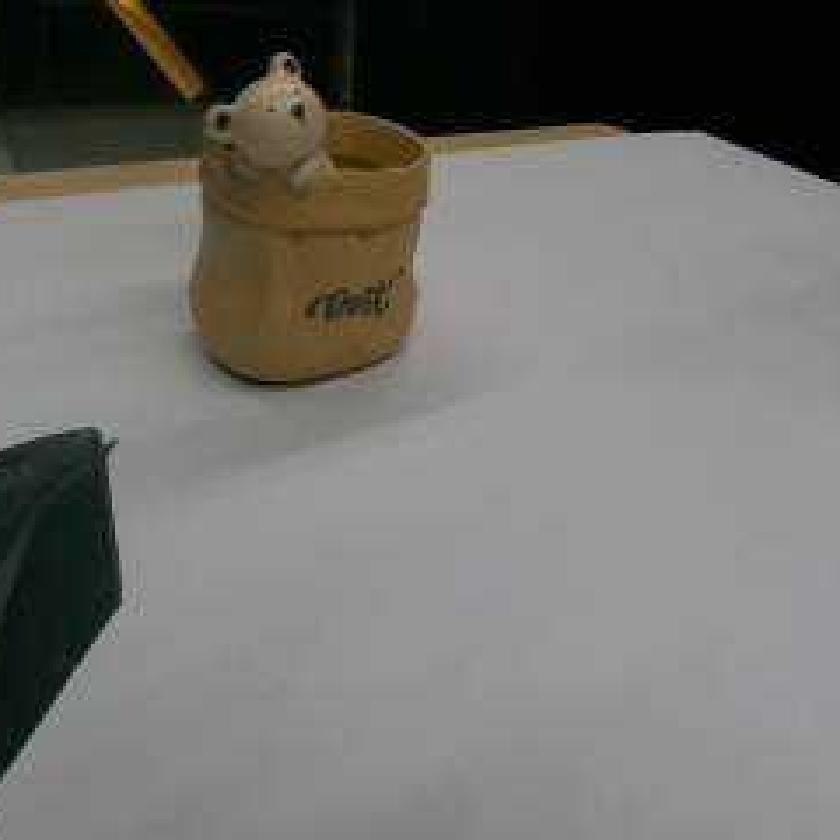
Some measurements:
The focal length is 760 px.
(1) For a two-finger grasp, how wide is the tan sack-shaped pot at 309,246?
Solution: around 7.4 cm
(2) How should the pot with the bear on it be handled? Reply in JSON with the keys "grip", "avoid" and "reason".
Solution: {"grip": "hold it gently around the body and keep it upright", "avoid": "pulling on the bear's head or ears", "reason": "the pot looks like it could be breakable and the bear's small parts could chip"}
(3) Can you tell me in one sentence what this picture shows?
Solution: A tan, sack-shaped pot with a white bear peeking over its rim and the word "Best" on its side stands on a white tabletop, with a dark green object at the left edge and a dark background.
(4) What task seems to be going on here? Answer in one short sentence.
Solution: It looks like a gripper may be about to approach or pick up the small pot on the white table, though nothing is being held in view.
